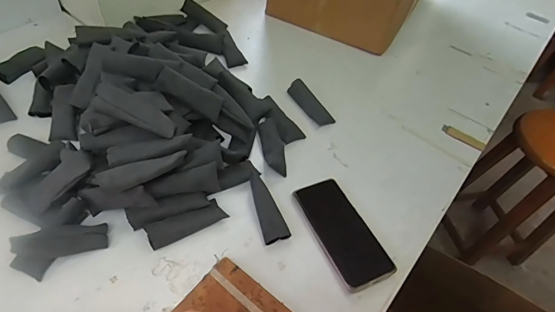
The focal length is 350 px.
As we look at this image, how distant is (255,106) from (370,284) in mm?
342

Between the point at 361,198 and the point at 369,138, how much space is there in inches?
5.63

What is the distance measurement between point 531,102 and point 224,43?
2.06m

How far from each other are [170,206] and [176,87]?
16.8 centimetres

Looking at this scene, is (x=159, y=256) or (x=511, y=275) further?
(x=511, y=275)

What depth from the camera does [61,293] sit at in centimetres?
40.4

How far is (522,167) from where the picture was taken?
122.5 cm

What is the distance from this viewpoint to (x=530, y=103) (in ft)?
6.97

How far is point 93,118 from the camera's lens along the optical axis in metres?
0.43

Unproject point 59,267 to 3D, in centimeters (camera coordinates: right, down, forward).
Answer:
(-27.0, 13.8, 41.8)

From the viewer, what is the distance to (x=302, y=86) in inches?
26.89

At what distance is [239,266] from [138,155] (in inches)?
7.54

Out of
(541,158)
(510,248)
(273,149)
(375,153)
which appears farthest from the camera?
(510,248)

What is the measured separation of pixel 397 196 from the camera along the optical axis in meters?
0.58

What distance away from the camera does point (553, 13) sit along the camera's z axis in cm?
101.4

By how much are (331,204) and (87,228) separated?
0.34 meters

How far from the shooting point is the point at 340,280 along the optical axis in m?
0.47

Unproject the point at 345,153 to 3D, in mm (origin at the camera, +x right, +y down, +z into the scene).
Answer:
(115, -3, 614)

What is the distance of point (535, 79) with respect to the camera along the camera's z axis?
79.38 inches

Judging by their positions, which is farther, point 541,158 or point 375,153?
point 541,158

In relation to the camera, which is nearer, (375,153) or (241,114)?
(241,114)

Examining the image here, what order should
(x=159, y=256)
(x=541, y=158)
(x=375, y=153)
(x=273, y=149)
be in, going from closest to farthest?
(x=159, y=256) < (x=273, y=149) < (x=375, y=153) < (x=541, y=158)

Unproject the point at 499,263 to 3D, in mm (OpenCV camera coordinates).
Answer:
(854, 419, 1415)
